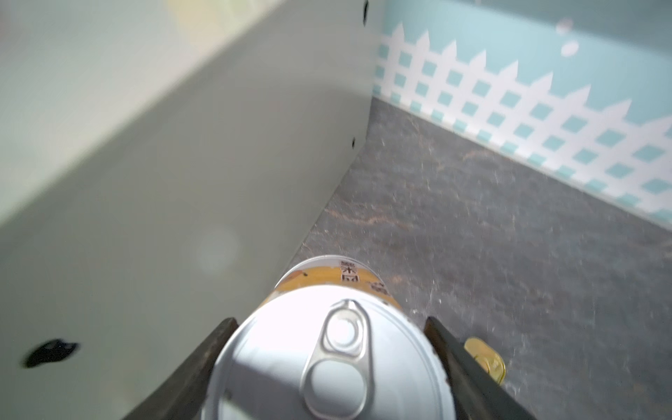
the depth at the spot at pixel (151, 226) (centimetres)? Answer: approx. 14.6 cm
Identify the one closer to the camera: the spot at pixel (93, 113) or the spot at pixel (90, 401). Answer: the spot at pixel (93, 113)
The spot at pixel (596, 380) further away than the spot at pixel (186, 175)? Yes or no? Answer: yes
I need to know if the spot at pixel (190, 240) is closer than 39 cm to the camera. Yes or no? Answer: yes
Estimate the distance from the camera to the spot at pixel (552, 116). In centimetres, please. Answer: approx. 47.0 cm
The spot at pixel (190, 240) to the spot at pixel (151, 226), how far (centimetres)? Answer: approx. 4.1 cm
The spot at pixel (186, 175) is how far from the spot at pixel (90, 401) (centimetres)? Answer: approx. 16.5 cm
